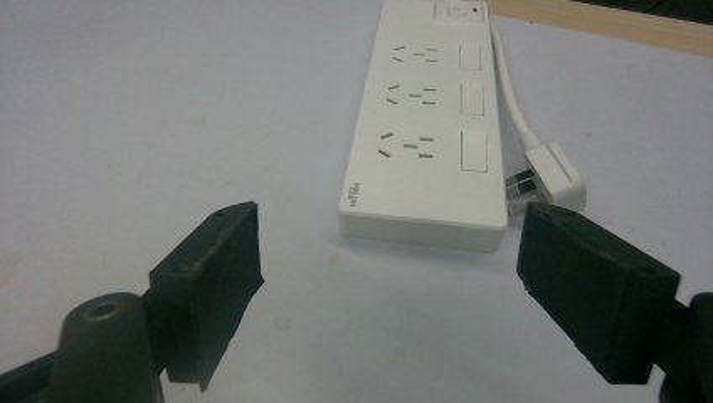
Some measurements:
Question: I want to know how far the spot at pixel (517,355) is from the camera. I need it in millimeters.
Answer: 167mm.

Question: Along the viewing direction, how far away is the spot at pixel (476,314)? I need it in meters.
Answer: 0.179m.

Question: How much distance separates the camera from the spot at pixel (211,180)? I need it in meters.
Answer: 0.236m.

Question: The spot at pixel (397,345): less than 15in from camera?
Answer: Yep.

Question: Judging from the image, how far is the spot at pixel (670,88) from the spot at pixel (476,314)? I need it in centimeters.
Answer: 23.3cm.

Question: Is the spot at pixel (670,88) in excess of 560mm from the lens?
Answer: Nope.

